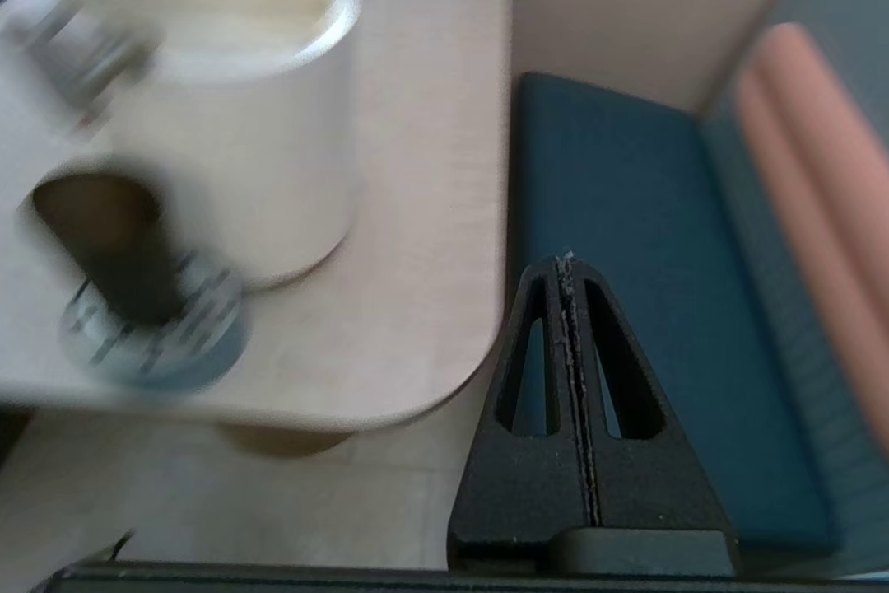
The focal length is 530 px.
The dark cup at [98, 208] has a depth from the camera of 14.1 inches.
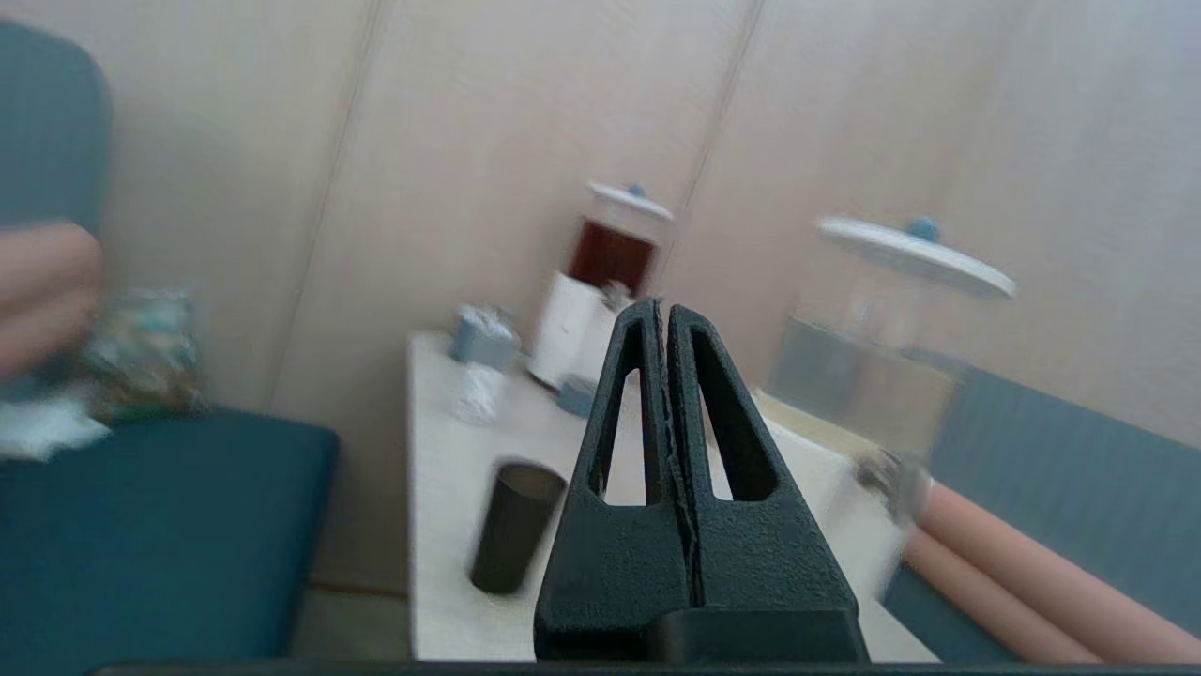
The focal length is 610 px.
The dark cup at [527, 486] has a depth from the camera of 24.8 inches.
